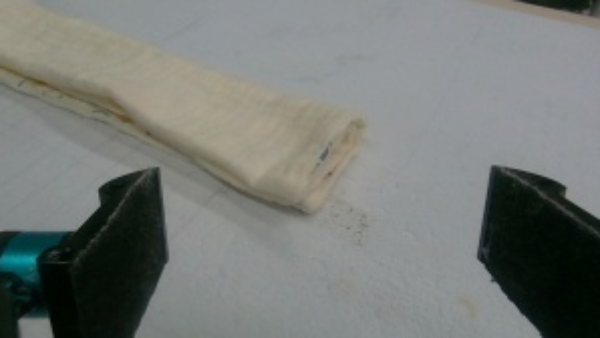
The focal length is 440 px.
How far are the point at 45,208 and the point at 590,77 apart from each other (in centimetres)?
35.6

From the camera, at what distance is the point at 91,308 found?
0.227 feet

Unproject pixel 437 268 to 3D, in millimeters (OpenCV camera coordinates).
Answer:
(60, 43, 193)

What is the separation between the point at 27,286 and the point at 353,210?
0.163 metres

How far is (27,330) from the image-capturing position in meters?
0.164

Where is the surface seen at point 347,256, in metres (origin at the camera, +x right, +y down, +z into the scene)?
(0.021, 0.039, 0.195)

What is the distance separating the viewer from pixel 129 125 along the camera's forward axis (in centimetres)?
25.3

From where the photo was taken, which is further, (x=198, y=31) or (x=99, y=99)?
(x=198, y=31)

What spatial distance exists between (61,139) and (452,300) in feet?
0.725

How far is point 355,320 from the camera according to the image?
173 mm

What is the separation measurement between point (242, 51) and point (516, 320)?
0.246m

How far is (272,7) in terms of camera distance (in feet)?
1.257

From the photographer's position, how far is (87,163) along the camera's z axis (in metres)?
0.232

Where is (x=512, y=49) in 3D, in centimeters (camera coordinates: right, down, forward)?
(16.1, -9.1, 34.1)

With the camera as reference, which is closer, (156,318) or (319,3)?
(156,318)

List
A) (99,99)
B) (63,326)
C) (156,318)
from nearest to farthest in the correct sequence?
(63,326), (156,318), (99,99)

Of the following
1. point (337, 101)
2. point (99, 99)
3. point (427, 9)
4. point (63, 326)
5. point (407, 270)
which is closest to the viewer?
point (63, 326)

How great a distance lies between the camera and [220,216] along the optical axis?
209mm

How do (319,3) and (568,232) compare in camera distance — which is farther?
(319,3)

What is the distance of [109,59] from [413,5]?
0.864ft

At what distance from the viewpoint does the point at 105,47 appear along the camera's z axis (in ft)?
0.951

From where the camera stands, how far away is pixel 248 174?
209mm

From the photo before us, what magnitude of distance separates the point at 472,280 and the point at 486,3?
0.308 meters
